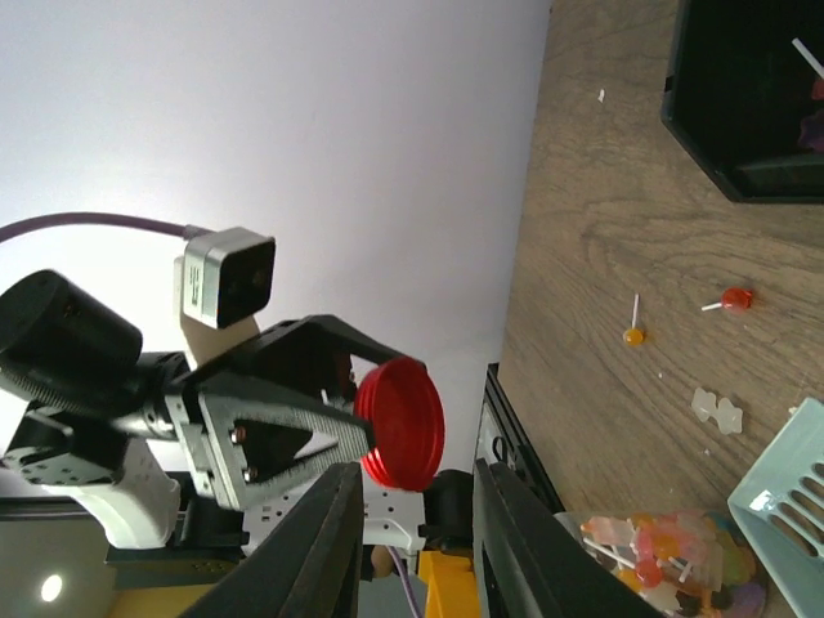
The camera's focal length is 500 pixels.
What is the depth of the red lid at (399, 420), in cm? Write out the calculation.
Real span ≈ 6.4 cm
Endpoints: (390, 361), (411, 489)
Span in pixels = √((411 - 390)² + (489 - 361)²) = 130 px
Distance = focal length · real span / span in pixels = 500 · 6.4 / 130 = 24.6 cm
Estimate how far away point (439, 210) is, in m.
0.76
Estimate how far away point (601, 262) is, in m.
0.47
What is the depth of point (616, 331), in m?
0.45
